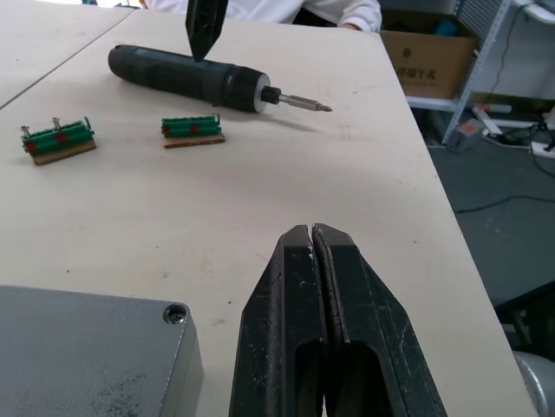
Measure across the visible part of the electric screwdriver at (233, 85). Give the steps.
Physical span ≈ 22.2 cm
Opposite edges: (108, 58), (329, 107)
Span in the image = √((329 - 108)² + (107 - 58)²) = 226 px
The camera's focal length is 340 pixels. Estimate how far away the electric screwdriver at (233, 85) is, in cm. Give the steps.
Depth = focal length · physical span / span in the image = 340 · 22.2 / 226 = 33.4 cm
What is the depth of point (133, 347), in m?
0.108
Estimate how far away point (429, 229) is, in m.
0.237
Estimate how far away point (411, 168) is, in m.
0.288
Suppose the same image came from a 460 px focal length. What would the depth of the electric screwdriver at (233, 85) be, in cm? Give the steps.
Depth = focal length · physical span / span in the image = 460 · 22.2 / 226 = 45.2 cm
